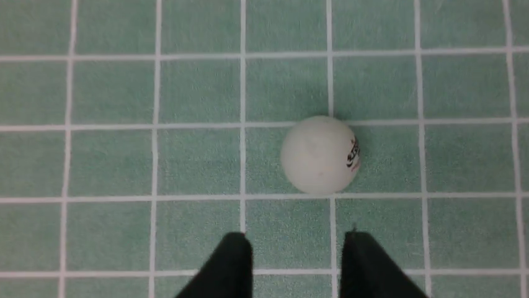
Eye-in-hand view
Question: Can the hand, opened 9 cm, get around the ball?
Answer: Yes

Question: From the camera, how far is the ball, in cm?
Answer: Around 27.4 cm

